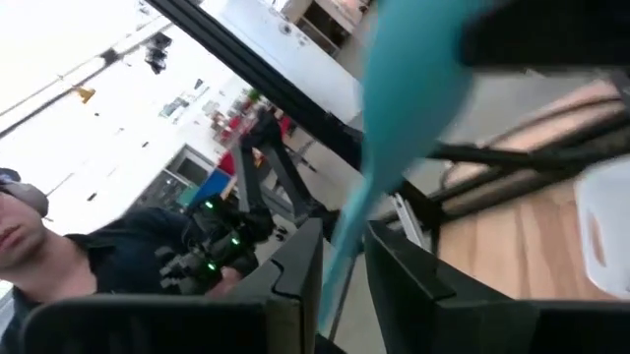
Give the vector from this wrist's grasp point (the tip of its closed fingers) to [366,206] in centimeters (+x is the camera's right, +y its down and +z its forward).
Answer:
(0.7, -0.9, 0.2)

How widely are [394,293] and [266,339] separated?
4.9 centimetres

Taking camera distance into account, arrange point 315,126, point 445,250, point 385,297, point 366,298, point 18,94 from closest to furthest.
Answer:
1. point 385,297
2. point 315,126
3. point 445,250
4. point 366,298
5. point 18,94

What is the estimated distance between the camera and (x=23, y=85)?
2.720 meters

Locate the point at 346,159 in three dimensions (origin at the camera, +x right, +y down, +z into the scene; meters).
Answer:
(0.052, -0.031, 0.529)

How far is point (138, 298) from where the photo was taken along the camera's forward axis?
3.5 centimetres

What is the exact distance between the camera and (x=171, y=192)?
411.4 centimetres

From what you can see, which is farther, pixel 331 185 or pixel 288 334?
pixel 331 185

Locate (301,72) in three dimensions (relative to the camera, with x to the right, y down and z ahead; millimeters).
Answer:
(-155, -1260, 3782)

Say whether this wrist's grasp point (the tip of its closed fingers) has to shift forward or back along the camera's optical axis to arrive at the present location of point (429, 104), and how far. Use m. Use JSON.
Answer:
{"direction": "back", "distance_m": 0.019}

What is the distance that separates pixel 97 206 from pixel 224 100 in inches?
80.17

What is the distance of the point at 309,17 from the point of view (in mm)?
4740

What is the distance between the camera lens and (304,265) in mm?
71

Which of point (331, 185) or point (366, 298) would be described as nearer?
point (366, 298)

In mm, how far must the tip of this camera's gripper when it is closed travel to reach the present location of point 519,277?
406

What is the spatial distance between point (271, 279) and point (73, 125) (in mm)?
4299

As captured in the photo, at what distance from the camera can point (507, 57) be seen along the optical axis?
0.084 m

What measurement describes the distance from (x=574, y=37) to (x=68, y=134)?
169.36 inches

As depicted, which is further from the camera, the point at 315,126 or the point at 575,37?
the point at 315,126

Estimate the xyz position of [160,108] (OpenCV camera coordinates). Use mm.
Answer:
(-1970, -894, 4067)

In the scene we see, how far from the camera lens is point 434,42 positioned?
81 millimetres

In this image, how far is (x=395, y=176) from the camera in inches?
4.05

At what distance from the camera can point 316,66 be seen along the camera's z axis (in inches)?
150.73

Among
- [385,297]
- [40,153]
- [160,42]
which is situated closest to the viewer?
[385,297]

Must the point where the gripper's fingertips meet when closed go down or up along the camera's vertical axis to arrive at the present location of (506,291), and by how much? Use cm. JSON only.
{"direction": "down", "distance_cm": 12.8}

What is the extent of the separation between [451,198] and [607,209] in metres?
0.264

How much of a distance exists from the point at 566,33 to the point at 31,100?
12.365 feet
